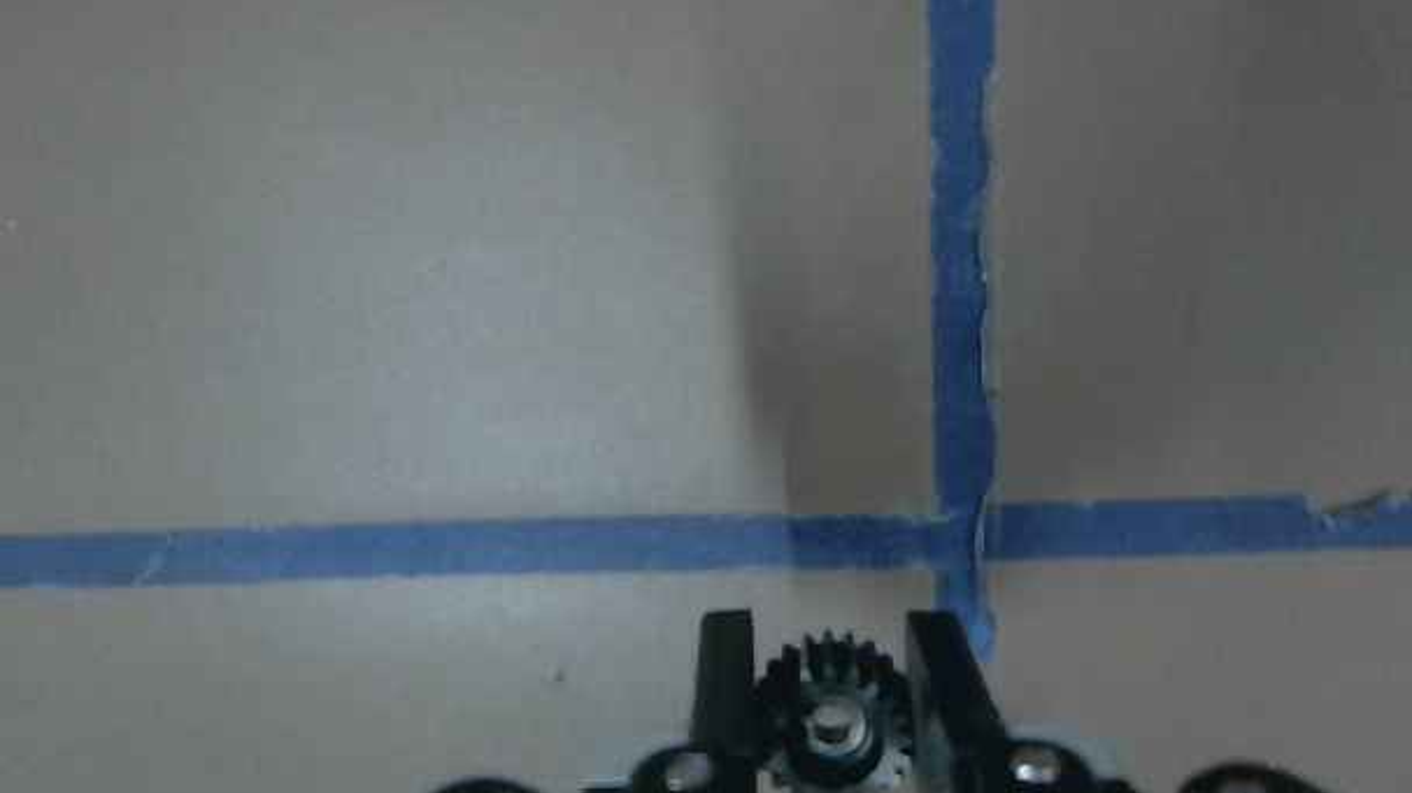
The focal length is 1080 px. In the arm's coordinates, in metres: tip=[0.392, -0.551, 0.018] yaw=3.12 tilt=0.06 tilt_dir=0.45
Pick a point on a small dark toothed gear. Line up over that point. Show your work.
Small dark toothed gear: at (833, 698)
Spot straight below the gripper: (828, 680)
Gap right in the image ≈ 0.001 m
Gap up in the image ≈ 0.003 m
Image right, in the arm's axes = (cos(yaw), sin(yaw)) = (cos(3.12), sin(3.12)) = (-1.000, 0.022)
Image up, in the arm's axes = (-sin(yaw), cos(yaw)) = (-0.022, -1.000)
Move = gap right × image right + gap up × image up = 0.001 × (-1.000, 0.022) + 0.003 × (-0.022, -1.000) = (-0.001, -0.003) m
Goal = tip + move = (0.392, -0.551) + (-0.001, -0.003) = (0.391, -0.554) m
Length of the move = √((-0.001)² + (-0.003)²) = 0.003 m
Already lined up (within 0.02 m)? 0.003 < 0.02, so yes
